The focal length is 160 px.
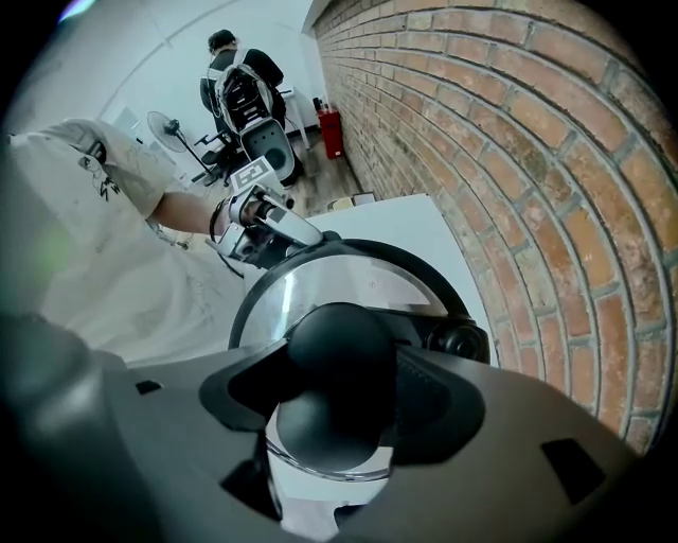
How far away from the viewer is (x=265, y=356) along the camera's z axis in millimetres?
78

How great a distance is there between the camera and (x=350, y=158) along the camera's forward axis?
140.8 cm

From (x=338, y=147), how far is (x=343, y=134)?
0.236 m

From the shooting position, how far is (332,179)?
157.2 cm

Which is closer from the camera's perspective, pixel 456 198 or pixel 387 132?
pixel 456 198

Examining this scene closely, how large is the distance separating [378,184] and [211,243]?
0.924 m

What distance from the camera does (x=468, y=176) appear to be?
266mm

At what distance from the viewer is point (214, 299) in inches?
11.53

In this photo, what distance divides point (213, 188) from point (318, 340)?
9.918 ft

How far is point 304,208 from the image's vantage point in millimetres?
1485

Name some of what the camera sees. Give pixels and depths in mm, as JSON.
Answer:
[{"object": "round black knob", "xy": [336, 354], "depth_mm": 91}]

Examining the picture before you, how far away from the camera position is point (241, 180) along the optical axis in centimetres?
19.1

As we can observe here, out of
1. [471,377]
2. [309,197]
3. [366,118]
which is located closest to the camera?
[471,377]

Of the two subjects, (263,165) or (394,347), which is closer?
(394,347)

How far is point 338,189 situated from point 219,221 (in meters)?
1.476

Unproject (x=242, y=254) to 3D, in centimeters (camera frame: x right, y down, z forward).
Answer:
(-14.1, -1.9, 20.9)

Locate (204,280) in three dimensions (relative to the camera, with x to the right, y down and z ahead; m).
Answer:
(-0.287, 0.028, 0.280)

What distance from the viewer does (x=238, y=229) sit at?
0.195 meters
